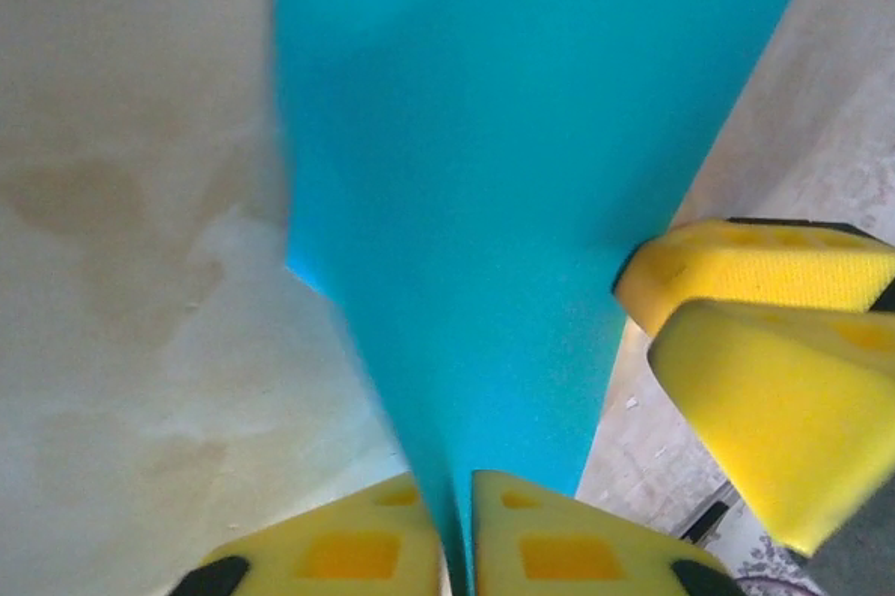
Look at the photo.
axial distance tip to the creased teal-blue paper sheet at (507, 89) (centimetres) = 1.0
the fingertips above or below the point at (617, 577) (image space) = above
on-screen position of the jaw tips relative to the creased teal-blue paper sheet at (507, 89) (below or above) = below
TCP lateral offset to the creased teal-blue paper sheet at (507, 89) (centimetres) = 0.6 to the right
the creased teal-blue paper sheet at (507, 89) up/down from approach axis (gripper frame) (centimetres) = 6.1 up
